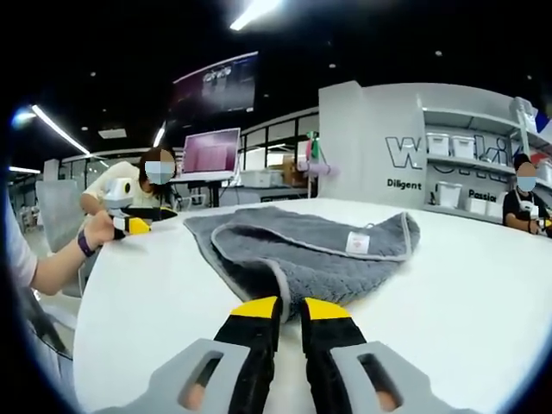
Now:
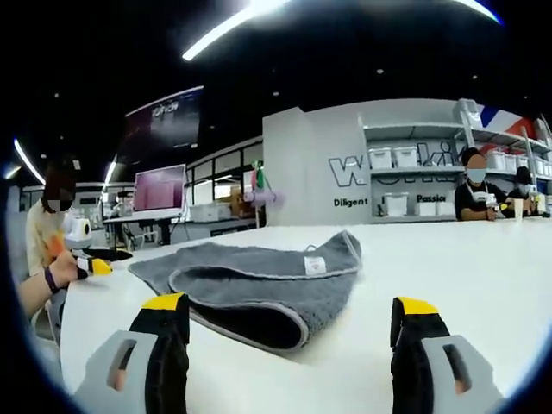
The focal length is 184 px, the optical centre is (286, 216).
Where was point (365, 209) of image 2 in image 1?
[418, 194]
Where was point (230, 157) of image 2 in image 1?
[284, 126]
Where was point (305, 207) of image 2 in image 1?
[358, 183]
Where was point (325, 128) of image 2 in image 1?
[383, 105]
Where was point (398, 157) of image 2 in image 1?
[456, 146]
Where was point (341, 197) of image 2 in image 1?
[395, 178]
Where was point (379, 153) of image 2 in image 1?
[437, 138]
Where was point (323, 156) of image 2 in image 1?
[379, 133]
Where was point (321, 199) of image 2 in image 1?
[374, 177]
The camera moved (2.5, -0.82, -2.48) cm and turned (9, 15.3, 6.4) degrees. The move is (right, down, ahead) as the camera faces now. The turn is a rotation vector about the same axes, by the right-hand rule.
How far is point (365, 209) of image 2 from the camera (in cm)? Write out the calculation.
Match in image 1: (418, 194)
Lens distortion: too large to triangulate
Depth by eye ≈ 256.4 cm
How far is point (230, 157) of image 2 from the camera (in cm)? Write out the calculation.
Match in image 1: (284, 126)
Lens distortion: too large to triangulate
Depth by eye ≈ 428.4 cm
